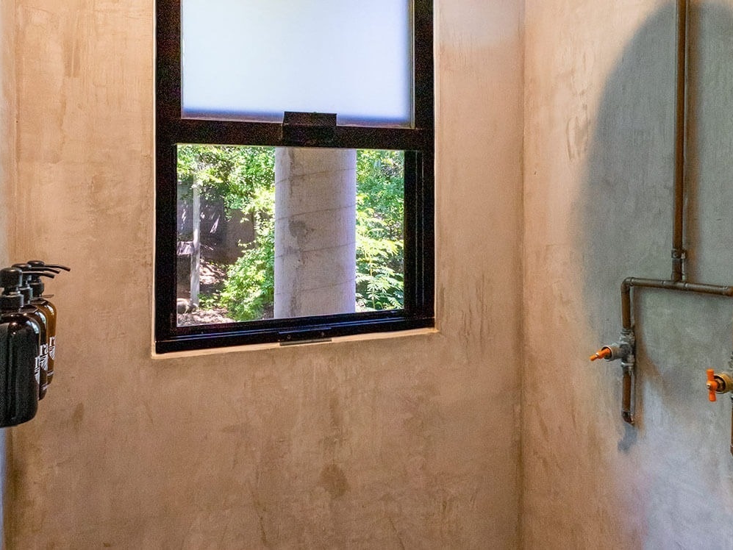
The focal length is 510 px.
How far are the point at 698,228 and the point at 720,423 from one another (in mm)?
471

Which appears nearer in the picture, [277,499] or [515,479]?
[277,499]

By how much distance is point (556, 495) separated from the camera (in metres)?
1.78

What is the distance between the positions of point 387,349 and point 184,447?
701 mm

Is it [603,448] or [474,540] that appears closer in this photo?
[603,448]

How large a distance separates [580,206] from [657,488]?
855mm

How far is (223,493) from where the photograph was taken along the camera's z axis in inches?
62.2

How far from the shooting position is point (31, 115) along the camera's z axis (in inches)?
53.9

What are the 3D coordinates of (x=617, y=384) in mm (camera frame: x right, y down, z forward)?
(751, 326, 1513)

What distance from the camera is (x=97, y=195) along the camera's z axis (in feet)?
4.72

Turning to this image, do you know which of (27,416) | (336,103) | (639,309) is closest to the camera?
(27,416)

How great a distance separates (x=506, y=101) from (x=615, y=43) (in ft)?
1.46

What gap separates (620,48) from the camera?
1468mm

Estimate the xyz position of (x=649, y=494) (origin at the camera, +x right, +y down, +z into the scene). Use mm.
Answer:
(788, 610, 1408)

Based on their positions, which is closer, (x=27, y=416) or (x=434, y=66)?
(x=27, y=416)

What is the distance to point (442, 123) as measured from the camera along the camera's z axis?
1786mm

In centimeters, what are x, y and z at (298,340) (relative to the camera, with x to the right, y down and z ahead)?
(-22, 21, 167)

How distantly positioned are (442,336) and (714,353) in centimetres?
83

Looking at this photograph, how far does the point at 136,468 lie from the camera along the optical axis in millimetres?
1490

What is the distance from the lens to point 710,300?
122 centimetres

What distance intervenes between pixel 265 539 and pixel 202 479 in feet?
0.97

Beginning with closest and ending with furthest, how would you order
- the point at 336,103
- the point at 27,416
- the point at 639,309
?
the point at 27,416, the point at 639,309, the point at 336,103

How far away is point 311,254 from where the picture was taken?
73.1 inches
